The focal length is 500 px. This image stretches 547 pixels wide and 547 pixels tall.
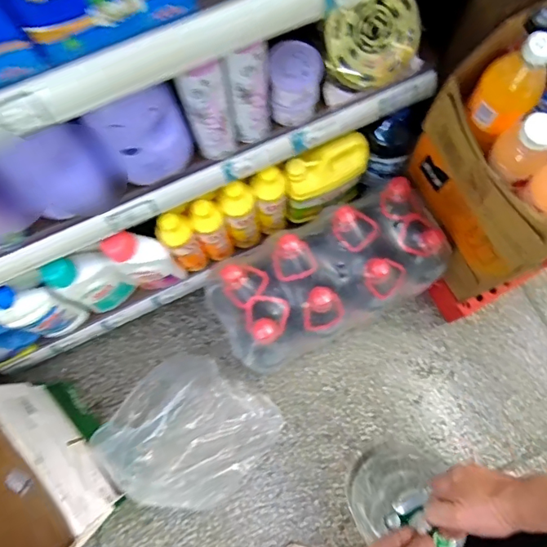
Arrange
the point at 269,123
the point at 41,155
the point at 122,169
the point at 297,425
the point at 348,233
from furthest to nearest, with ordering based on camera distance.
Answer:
1. the point at 297,425
2. the point at 348,233
3. the point at 269,123
4. the point at 122,169
5. the point at 41,155

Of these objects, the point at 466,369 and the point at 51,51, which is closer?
the point at 51,51

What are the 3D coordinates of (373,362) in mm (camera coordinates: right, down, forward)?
(218, 195, 1078)

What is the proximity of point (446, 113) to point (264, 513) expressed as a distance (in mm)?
832

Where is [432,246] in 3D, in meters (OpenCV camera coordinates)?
(0.261, -0.045, 0.811)

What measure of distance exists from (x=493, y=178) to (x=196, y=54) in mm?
396

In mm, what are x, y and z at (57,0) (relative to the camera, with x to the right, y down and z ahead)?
(-157, -198, 363)

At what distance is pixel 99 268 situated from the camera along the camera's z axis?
796 millimetres

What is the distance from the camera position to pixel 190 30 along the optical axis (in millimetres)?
454

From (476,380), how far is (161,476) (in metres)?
0.683

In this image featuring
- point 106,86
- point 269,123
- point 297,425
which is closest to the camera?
point 106,86

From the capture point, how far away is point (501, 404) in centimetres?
106.4

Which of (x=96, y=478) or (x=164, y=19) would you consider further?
(x=96, y=478)

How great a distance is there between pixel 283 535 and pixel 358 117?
821mm

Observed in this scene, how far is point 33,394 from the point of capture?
2.912 ft

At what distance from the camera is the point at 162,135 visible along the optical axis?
60.4cm

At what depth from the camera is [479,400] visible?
1071 mm

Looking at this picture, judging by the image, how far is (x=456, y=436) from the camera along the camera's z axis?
1.056 m

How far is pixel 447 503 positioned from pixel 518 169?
1.359ft

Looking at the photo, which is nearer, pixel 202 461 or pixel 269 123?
pixel 269 123

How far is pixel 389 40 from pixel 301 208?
0.332 metres

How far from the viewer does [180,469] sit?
88.6 cm

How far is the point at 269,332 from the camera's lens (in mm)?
793
